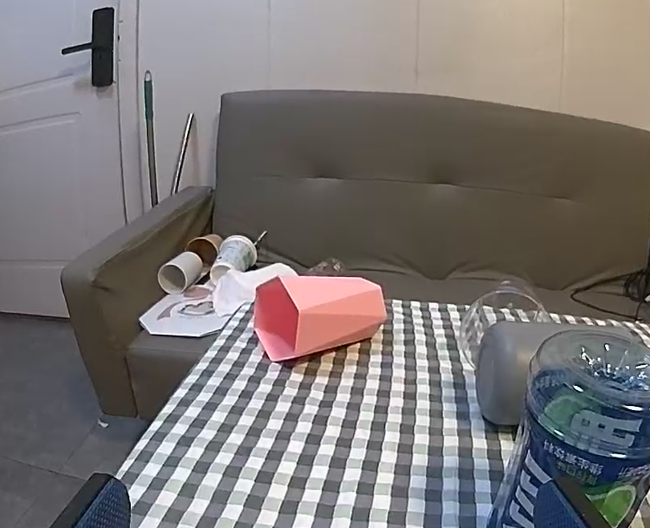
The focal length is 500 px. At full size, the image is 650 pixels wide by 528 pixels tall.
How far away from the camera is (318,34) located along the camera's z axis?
1.22 metres

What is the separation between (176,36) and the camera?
127.1cm

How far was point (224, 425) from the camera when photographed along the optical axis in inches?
11.66

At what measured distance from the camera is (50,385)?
4.010ft

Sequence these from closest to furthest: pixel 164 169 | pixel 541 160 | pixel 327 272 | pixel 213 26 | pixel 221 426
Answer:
pixel 221 426, pixel 327 272, pixel 541 160, pixel 213 26, pixel 164 169

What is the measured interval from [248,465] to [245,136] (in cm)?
108.0

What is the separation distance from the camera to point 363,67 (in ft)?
4.03

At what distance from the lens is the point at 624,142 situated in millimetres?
1079

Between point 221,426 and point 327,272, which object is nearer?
point 221,426

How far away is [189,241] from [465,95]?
788mm

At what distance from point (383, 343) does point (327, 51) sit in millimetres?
1033

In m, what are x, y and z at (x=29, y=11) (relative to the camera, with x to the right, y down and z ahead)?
(-0.977, -0.893, 1.290)

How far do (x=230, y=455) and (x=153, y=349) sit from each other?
632 millimetres

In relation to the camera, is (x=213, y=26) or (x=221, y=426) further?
(x=213, y=26)

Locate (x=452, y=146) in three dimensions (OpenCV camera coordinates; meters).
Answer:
(0.305, -0.292, 1.156)

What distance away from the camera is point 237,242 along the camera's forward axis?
1.14m

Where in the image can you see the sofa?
(429, 208)

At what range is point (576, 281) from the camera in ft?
3.71
